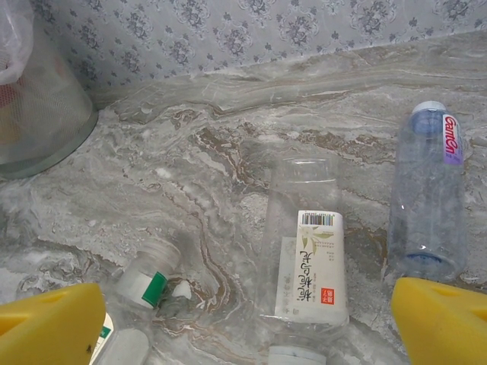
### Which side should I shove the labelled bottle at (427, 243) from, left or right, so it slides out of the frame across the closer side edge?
left

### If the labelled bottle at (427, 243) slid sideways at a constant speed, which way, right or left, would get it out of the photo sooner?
right

